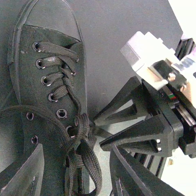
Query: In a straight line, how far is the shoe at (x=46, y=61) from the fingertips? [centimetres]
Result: 8.7
